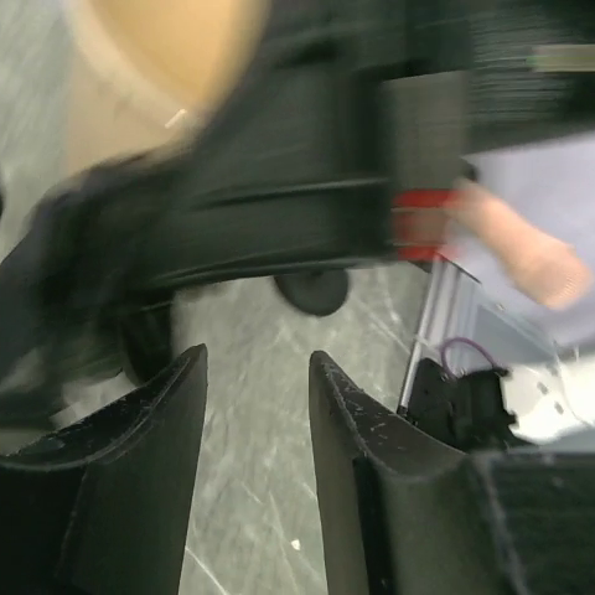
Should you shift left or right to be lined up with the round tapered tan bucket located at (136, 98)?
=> Left
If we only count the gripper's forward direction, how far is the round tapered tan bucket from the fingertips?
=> Roughly 8.4 in
